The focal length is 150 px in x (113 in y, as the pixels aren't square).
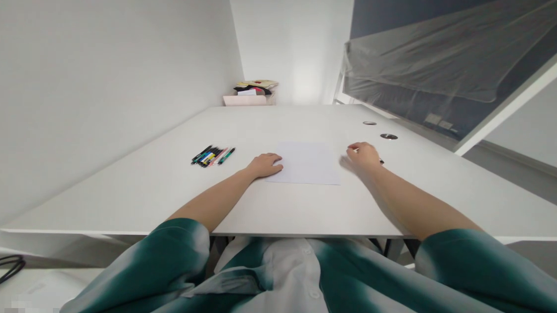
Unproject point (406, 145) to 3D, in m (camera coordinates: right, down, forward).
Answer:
(0.535, -0.061, 0.638)

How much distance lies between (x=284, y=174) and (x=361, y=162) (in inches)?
8.69

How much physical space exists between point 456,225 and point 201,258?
1.346 ft

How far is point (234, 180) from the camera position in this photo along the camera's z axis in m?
0.372

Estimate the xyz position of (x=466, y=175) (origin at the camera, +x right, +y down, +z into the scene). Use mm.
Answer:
(660, 90, 532)

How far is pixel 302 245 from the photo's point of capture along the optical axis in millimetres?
309

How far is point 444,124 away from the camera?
2.365ft

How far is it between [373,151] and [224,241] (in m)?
0.602

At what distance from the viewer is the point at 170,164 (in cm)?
55.2

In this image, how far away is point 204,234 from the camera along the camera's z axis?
271 mm

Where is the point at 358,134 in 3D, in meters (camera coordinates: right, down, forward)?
(0.386, -0.137, 0.738)

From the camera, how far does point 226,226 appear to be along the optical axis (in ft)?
1.399

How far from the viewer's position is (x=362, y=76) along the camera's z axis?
126.5cm

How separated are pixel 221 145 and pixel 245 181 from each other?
0.351 meters

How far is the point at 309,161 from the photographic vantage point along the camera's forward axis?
1.709ft

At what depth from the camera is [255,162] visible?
45.7 centimetres

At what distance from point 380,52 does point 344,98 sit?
0.988m

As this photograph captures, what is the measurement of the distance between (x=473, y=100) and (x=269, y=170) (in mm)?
807
